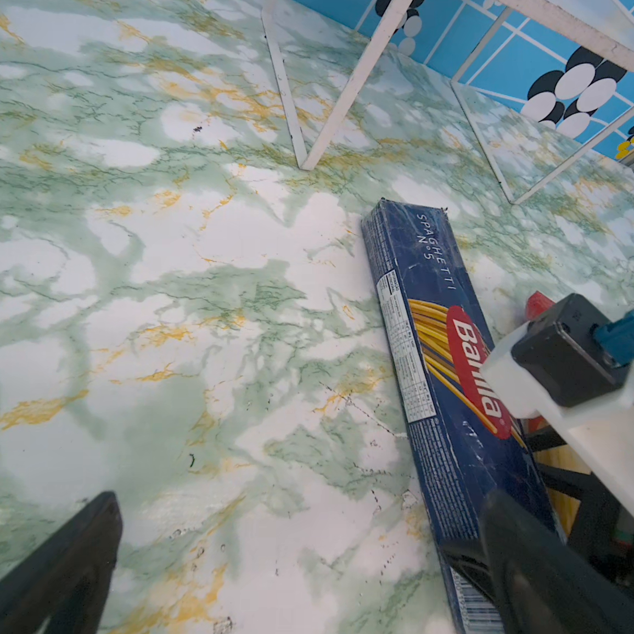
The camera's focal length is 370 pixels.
Prompt: What is the Euclidean distance from the gripper fingertips to the dark-blue Barilla box near (433, 346)? Give it in m.
Response: 0.177

